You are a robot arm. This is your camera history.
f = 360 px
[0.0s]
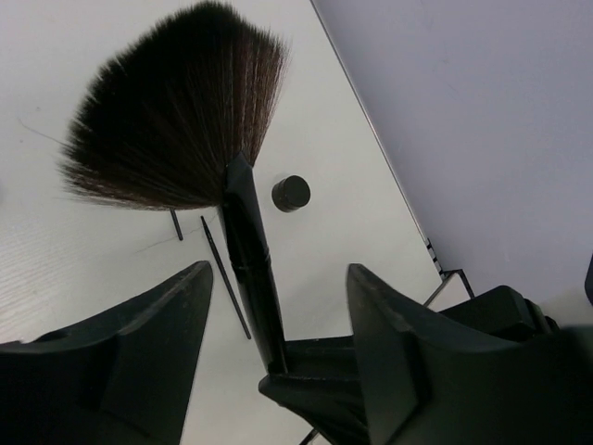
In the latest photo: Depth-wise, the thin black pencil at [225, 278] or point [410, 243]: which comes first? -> The thin black pencil at [225, 278].
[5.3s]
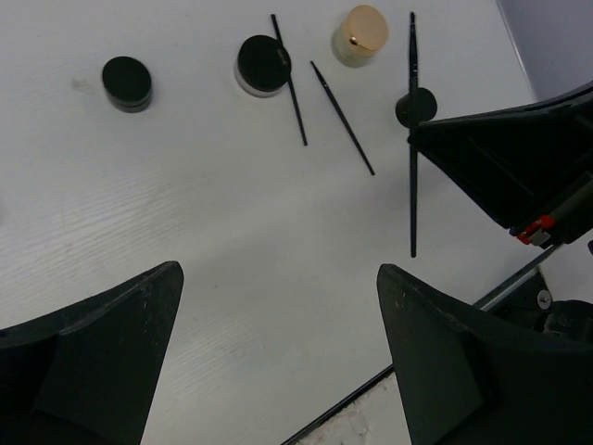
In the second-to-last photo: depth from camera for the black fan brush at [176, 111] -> 9.2 centimeters.
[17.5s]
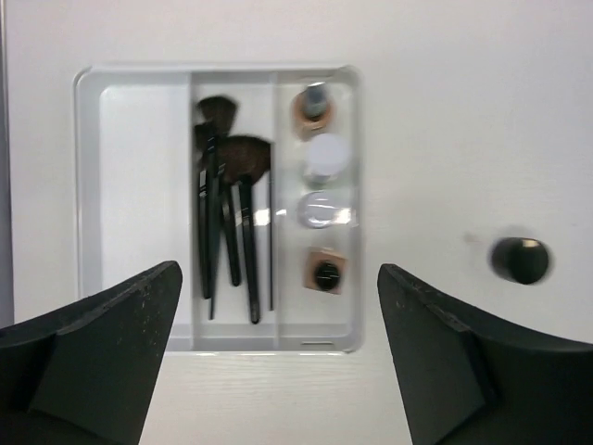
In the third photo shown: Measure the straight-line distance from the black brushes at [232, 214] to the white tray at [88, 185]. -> 14.9 centimeters.
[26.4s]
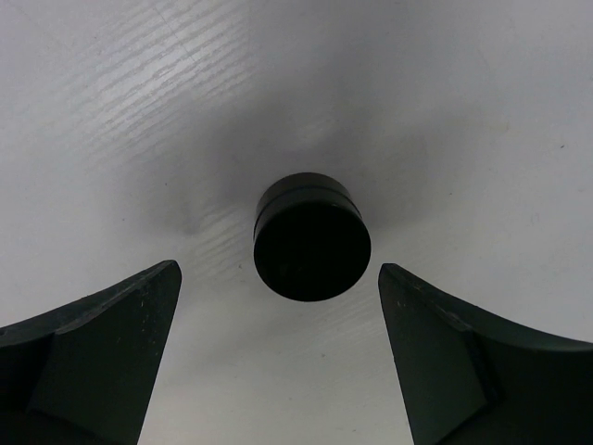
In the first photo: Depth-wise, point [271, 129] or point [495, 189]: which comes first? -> Point [271, 129].
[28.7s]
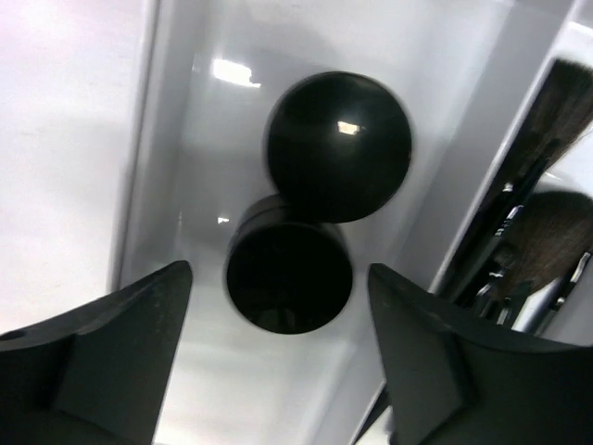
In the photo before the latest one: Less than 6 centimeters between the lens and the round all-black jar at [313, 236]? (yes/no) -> No.
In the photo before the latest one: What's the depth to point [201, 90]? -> 13.5 centimeters.
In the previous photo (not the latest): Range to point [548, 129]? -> 15.1 centimeters.
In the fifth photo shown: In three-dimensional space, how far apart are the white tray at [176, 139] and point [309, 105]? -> 5.8 centimeters.
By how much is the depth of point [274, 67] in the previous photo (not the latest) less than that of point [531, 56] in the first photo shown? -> 37.1 centimeters.
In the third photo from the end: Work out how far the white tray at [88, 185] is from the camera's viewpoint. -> 36.2 centimeters.
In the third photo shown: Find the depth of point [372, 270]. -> 37.1 centimeters.
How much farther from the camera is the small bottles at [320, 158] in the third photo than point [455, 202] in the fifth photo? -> 12.1 centimeters.
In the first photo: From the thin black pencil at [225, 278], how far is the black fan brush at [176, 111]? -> 36.2 centimeters.
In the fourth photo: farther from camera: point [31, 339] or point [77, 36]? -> Point [77, 36].
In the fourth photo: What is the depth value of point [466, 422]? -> 7.6 centimeters.
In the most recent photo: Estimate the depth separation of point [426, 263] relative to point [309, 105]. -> 3.7 centimeters.
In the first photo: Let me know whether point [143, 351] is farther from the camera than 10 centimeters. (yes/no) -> No.
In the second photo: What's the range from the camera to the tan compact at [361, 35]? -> 42.0 centimeters.
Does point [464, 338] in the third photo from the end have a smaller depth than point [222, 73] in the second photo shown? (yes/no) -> Yes.
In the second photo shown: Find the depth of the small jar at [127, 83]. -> 34.3 centimeters.
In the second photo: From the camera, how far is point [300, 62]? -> 44.1 centimeters.
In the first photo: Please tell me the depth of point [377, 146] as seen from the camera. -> 66.1 centimeters.
